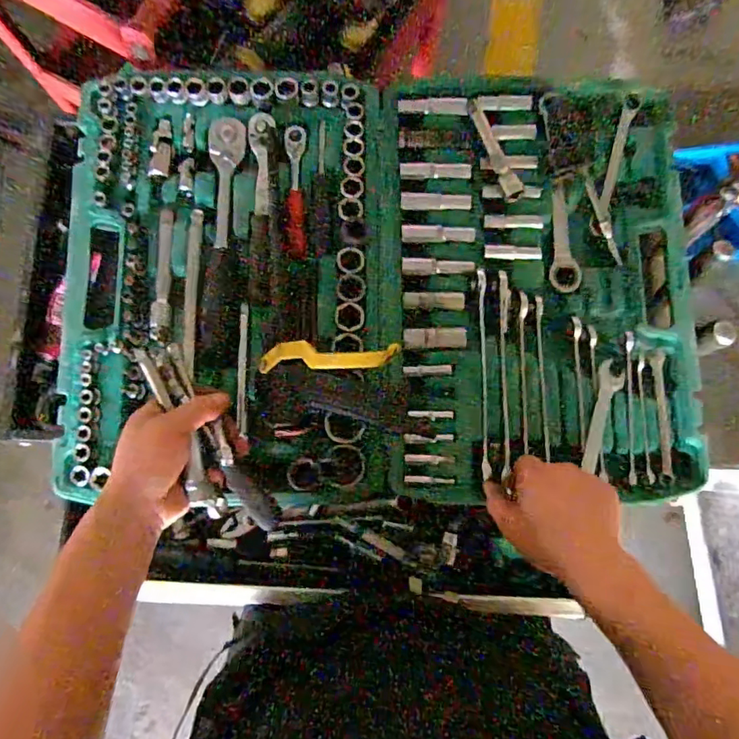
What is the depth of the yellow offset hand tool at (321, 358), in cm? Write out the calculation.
Opposite edges: (261, 358), (399, 352)
True span across the view ≈ 13.3 cm
Span in pixels = sqrt((399 - 261)^2 + (358 - 352)^2) = 138 px
Focal length ≈ 510 px
Depth = focal length * true span / span in pixels = 510 * 13.3 / 138 = 49.2 cm
